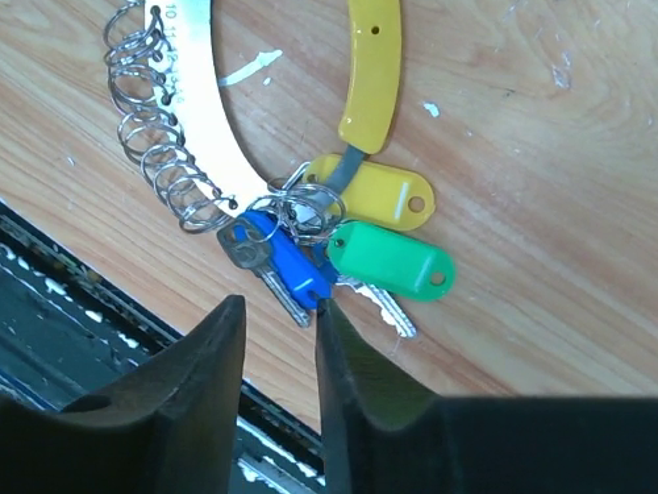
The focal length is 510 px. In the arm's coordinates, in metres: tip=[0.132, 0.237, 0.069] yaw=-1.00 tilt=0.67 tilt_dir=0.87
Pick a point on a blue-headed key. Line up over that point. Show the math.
Blue-headed key: pixel (307, 285)
Spot straight below the gripper: (313, 265)
Error right in the picture ≈ -0.002 m
Error up in the picture ≈ -0.008 m
Picture right, in the arm's axes = (cos(yaw), sin(yaw)) = (cos(-1.00), sin(-1.00)) = (0.540, -0.841)
Picture up, in the arm's axes = (-sin(yaw), cos(yaw)) = (0.841, 0.540)
Move = error right · picture right + error up · picture up = -0.002 · (0.540, -0.841) + (-0.008) · (0.841, 0.540) = (-0.008, -0.003) m
Goal = tip + move = (0.132, 0.237) + (-0.008, -0.003) = (0.124, 0.234) m
Distance to move = √((-0.008)² + (-0.003)²) = 0.009 m
Lined up to begin with (within 0.02 m)? 0.009 < 0.02, so yes
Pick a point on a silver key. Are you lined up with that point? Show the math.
Silver key: pixel (394, 315)
Spot straight below the gripper: (313, 265)
Error right in the picture ≈ 0.031 m
Error up in the picture ≈ -0.020 m
Picture right, in the arm's axes = (cos(yaw), sin(yaw)) = (cos(-1.00), sin(-1.00)) = (0.540, -0.841)
Picture up, in the arm's axes = (-sin(yaw), cos(yaw)) = (0.841, 0.540)
Move = error right · picture right + error up · picture up = 0.031 · (0.540, -0.841) + (-0.020) · (0.841, 0.540) = (0.000, -0.037) m
Goal = tip + move = (0.132, 0.237) + (0.000, -0.037) = (0.132, 0.200) m
Distance to move = √(0.000² + (-0.037)²) = 0.037 m
Lined up (within 0.02 m)? 0.037 ≥ 0.02, so no
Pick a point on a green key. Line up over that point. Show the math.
Green key: pixel (388, 260)
Spot straight below the gripper: (313, 265)
Error right in the picture ≈ 0.028 m
Error up in the picture ≈ 0.003 m
Picture right, in the arm's axes = (cos(yaw), sin(yaw)) = (cos(-1.00), sin(-1.00)) = (0.540, -0.841)
Picture up, in the arm's axes = (-sin(yaw), cos(yaw)) = (0.841, 0.540)
Move = error right · picture right + error up · picture up = 0.028 · (0.540, -0.841) + 0.003 · (0.841, 0.540) = (0.018, -0.022) m
Goal = tip + move = (0.132, 0.237) + (0.018, -0.022) = (0.150, 0.215) m
Distance to move = √(0.018² + (-0.022)²) = 0.028 m
Lined up to begin with (within 0.02 m)? 0.028 ≥ 0.02, so no
